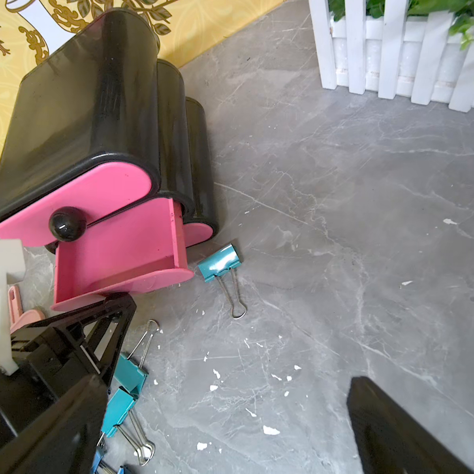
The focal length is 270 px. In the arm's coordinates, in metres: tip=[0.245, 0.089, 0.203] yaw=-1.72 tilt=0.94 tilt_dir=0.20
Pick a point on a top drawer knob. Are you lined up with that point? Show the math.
Top drawer knob: at (67, 222)
Where the gripper would land if it went straight down: (310, 370)
Error right in the image ≈ -0.176 m
Error up in the image ≈ 0.115 m
Image right, in the arm's axes = (cos(yaw), sin(yaw)) = (cos(-1.72), sin(-1.72)) = (-0.149, -0.989)
Image up, in the arm's axes = (-sin(yaw), cos(yaw)) = (0.989, -0.149)
Move = error right · image right + error up · image up = -0.176 · (-0.149, -0.989) + 0.115 · (0.989, -0.149) = (0.140, 0.157) m
Goal = tip + move = (0.245, 0.089) + (0.140, 0.157) = (0.385, 0.246) m
Length of the move = √(0.140² + 0.157²) = 0.210 m
Lined up (within 0.02 m)? 0.210 ≥ 0.02, so no
